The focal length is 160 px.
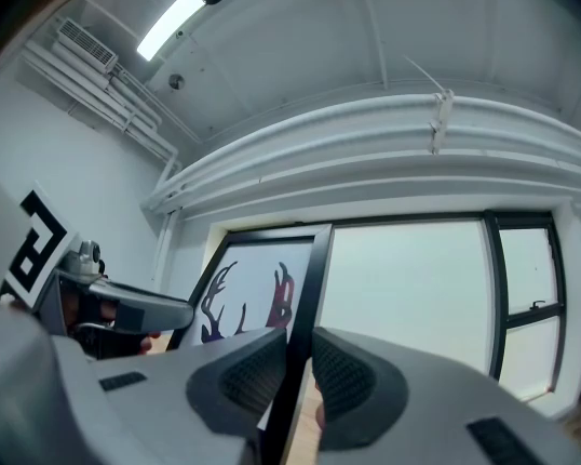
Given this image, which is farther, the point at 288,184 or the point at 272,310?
the point at 288,184

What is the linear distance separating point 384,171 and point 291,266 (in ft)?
3.951

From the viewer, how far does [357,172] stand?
111.3 cm

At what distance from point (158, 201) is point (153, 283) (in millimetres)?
965

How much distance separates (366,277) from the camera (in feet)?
3.782

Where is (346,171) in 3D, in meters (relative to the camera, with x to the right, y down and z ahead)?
(0.402, -0.452, 1.123)

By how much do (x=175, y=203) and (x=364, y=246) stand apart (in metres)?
2.018

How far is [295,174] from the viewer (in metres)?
1.228

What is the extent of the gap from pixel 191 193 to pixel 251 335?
176.0 cm

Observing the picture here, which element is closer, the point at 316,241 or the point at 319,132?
the point at 316,241

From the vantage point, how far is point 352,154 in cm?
92.0

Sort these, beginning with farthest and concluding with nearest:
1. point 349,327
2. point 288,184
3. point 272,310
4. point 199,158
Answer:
point 199,158, point 288,184, point 349,327, point 272,310

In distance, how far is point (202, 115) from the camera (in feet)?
6.145

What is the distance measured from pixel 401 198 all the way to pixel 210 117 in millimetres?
2513

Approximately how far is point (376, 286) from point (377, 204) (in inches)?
23.76

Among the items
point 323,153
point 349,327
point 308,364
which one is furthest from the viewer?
point 349,327

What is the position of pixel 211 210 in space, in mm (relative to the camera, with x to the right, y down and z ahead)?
(-908, -262, 1770)

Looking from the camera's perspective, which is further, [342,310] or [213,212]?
[213,212]

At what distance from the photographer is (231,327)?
12.1 centimetres

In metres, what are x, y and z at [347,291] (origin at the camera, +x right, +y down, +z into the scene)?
(0.446, 0.460, 1.181)

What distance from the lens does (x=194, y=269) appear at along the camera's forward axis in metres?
1.557

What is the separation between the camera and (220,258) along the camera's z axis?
0.572ft

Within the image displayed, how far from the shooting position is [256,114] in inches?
75.51
